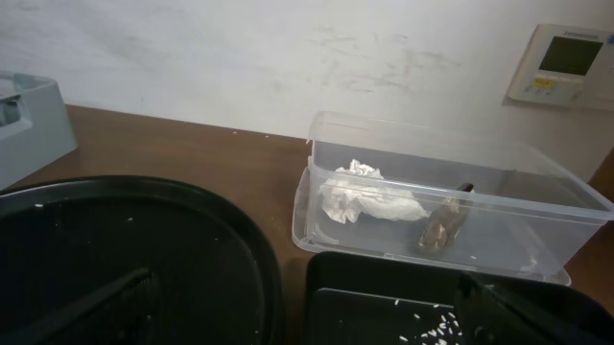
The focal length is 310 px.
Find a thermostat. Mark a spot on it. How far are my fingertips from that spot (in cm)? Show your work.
Where the fingertips would meet: at (303, 285), depth: about 9.5 cm
Thermostat: at (563, 77), depth: about 52.6 cm
Forward = object depth - fingertip depth = 52.6 - 9.5 = 43.1 cm
Right of the fingertips: about 44.3 cm
Down from the fingertips: about -19.6 cm
Distance = sqrt(forward^2 + right^2 + down^2) = sqrt(43.1^2 + 44.3^2 + (-19.6)^2) = 64.8 cm
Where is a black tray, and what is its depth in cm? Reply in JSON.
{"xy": [92, 228], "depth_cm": 33.8}
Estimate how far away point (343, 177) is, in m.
0.296
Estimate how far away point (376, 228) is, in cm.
33.7
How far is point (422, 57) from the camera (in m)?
0.538
